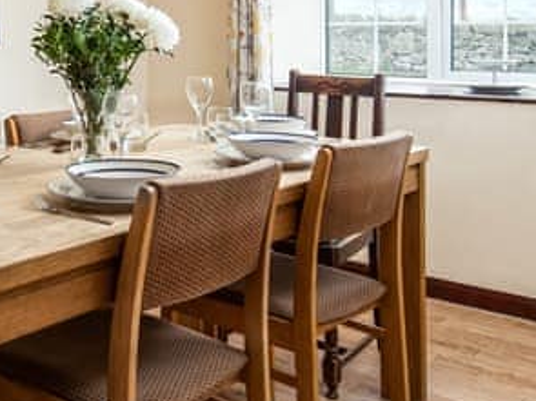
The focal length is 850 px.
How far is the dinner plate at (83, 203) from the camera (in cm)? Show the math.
Endpoints: (47, 186), (131, 210)
Real span ≈ 17.4 cm
Span in the image = sqrt((131 - 47)^2 + (210 - 186)^2) = 87 px
Depth = focal length * real span / span in the image = 850 * 17.4 / 87 = 170.0 cm
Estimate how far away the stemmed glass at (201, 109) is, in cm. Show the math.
Endpoints: (199, 76), (199, 140)
Real span ≈ 19.3 cm
Span in the image = 140 - 76 = 64 px
Depth = focal length * real span / span in the image = 850 * 19.3 / 64 = 256.3 cm
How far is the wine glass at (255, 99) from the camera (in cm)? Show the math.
Endpoints: (255, 80), (255, 118)
Real span ≈ 12.3 cm
Span in the image = 118 - 80 = 38 px
Depth = focal length * real span / span in the image = 850 * 12.3 / 38 = 275.1 cm
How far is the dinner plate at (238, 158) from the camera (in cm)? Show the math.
Endpoints: (214, 156), (315, 158)
Real span ≈ 26.4 cm
Span in the image = sqrt((315 - 214)^2 + (158 - 156)^2) = 101 px
Depth = focal length * real span / span in the image = 850 * 26.4 / 101 = 222.2 cm
